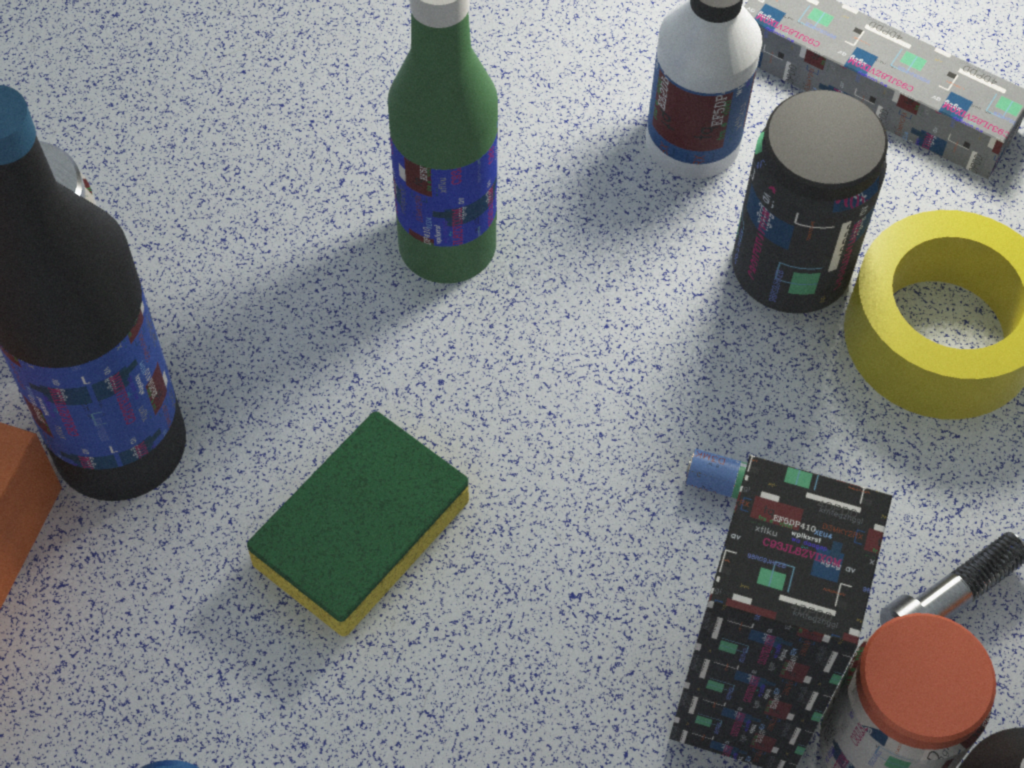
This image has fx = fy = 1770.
**Question:** Based on this photo, what's the distance between the sponge seen at (359, 522) and pixel (744, 203)?
(a) 28.7 centimeters
(b) 43.6 centimeters
**Answer:** a

**Question:** Could you check if the sponge seen at (359, 522) is closer to the camera than 50 centimeters?
(a) No
(b) Yes
**Answer:** a

**Question:** what is distance of pixel (736, 153) to the camera
(a) 67.7 centimeters
(b) 110.9 centimeters
**Answer:** b

**Question:** Using depth, how far is the box seen at (892, 78) from the bottle seen at (444, 147)?
(a) 3.8 centimeters
(b) 7.7 centimeters
(c) 31.7 centimeters
(d) 15.6 centimeters
**Answer:** c

**Question:** Would you say pixel (386, 199) sits under 50 centimeters away from the camera?
(a) Yes
(b) No
**Answer:** b

**Question:** Pick the nearer of the bottle seen at (444, 147) and the box seen at (892, 78).
(a) the bottle
(b) the box
**Answer:** a

**Question:** Please tell me whether pixel (744, 203) or pixel (751, 732) is farther from the camera.
(a) pixel (744, 203)
(b) pixel (751, 732)
**Answer:** a

**Question:** Find the distance between pixel (693, 17) and the camera.
(a) 101.1 centimeters
(b) 159.0 centimeters
**Answer:** a

